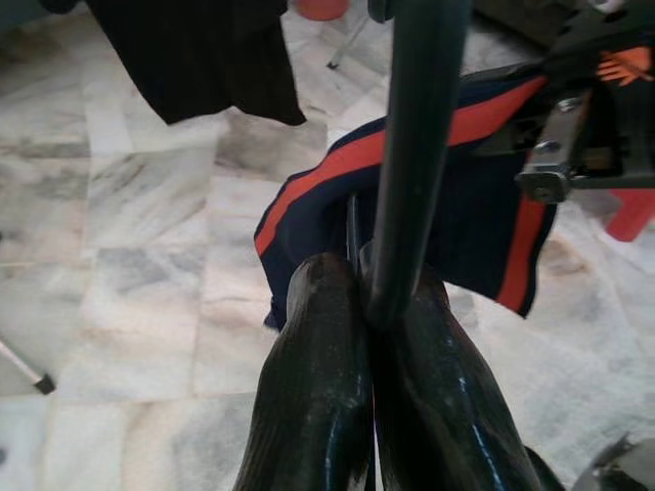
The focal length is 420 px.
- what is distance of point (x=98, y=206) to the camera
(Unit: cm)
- I'd estimate 99.7 cm.
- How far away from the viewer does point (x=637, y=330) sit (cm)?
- 84.3 cm from the camera.
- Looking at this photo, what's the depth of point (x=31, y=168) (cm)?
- Point (x=31, y=168) sits about 106.2 cm away.
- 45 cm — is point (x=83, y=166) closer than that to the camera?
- no
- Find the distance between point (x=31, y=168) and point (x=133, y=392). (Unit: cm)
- Best guess: 69.1 cm.
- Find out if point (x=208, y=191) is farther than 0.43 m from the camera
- yes
